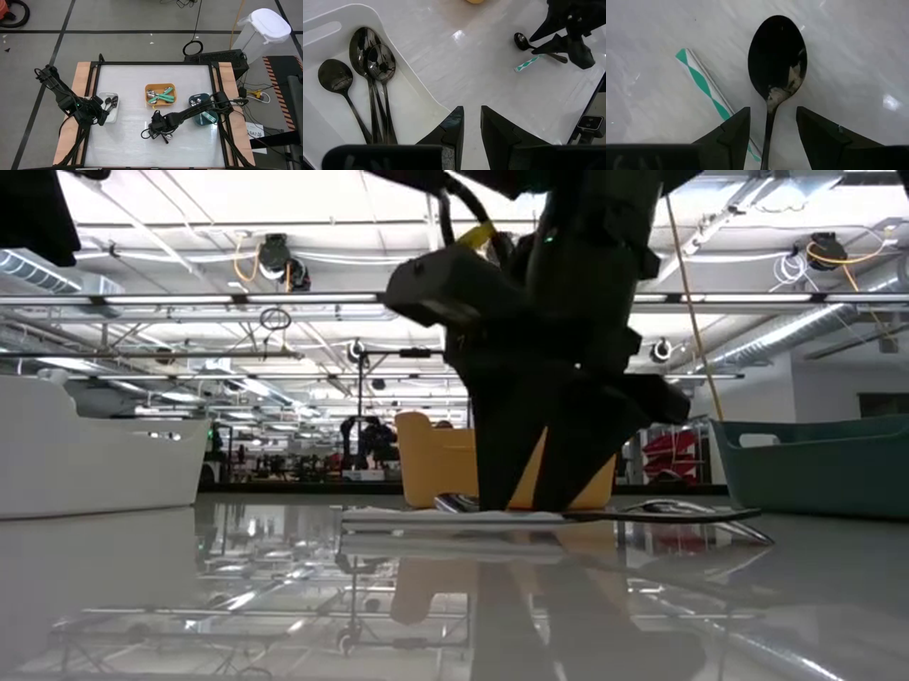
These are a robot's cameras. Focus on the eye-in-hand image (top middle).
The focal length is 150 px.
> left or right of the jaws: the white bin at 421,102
Left
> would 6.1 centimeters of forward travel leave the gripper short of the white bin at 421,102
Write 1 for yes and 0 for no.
1
